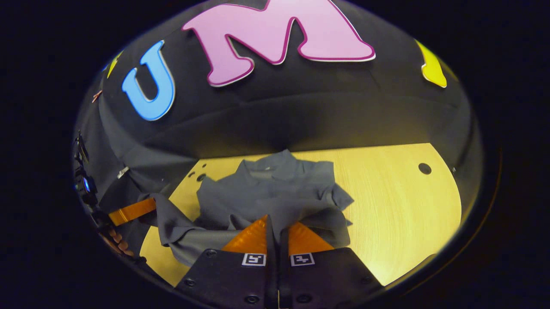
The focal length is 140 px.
Which is closer to where the photo was taken from, the spot at pixel column 371, row 235 or the dark grey collared fabric garment at column 275, row 189?
Options: the spot at pixel column 371, row 235 | the dark grey collared fabric garment at column 275, row 189
the spot at pixel column 371, row 235
From the camera, how far is the spot at pixel column 227, row 122?
Options: 174 millimetres | 81 millimetres | 372 millimetres
372 millimetres
What's the camera depth reading for the spot at pixel column 245, row 173?
Options: 175 millimetres | 454 millimetres | 282 millimetres | 108 millimetres
454 millimetres
